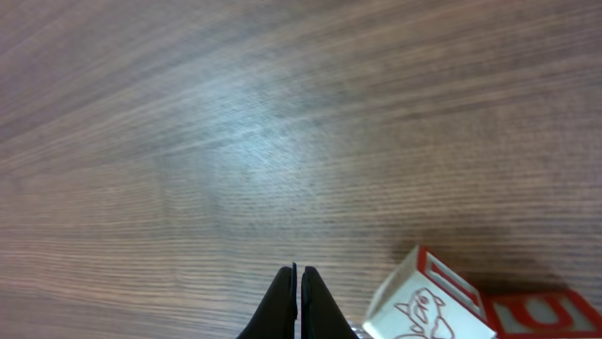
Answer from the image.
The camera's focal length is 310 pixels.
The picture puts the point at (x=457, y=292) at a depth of 4.0 inches.
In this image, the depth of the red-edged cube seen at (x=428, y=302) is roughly 3.9 inches.
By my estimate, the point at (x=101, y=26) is 7.6 inches from the camera.
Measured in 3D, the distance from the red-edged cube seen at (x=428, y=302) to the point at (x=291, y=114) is 3.7 inches.
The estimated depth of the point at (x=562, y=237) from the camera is 4.2 inches.
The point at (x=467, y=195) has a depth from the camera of 4.6 inches.
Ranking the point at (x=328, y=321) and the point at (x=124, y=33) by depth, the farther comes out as the point at (x=124, y=33).
